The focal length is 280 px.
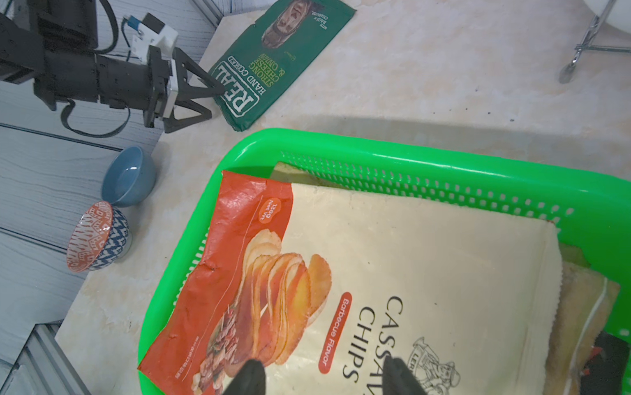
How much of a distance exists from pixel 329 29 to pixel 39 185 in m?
0.568

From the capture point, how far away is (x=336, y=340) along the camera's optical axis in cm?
17.9

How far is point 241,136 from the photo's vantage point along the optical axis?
0.465m

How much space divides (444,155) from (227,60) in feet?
1.531

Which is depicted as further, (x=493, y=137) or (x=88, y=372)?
(x=88, y=372)

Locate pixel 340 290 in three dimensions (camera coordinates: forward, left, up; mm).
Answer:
(193, -18, -61)

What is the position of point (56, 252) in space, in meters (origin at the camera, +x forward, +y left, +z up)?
(0.534, 0.488, -0.098)

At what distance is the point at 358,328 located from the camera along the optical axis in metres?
0.176

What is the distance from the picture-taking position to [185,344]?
24.6 centimetres

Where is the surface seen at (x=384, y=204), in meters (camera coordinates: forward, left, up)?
(0.203, -0.052, -0.006)

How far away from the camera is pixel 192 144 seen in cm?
52.2

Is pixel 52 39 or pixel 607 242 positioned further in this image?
pixel 52 39

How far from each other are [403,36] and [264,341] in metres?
0.384

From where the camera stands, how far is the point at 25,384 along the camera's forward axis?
48.0cm

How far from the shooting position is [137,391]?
1.232 feet

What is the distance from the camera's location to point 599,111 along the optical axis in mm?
240

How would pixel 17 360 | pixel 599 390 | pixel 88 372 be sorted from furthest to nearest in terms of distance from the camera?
pixel 17 360, pixel 88 372, pixel 599 390

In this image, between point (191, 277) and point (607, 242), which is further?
point (191, 277)

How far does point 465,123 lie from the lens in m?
0.294

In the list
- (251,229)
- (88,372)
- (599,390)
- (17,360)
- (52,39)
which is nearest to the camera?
(599,390)

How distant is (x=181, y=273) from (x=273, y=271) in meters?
0.124

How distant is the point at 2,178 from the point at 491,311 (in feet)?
2.319

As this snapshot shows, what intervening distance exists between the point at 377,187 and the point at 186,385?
0.732ft
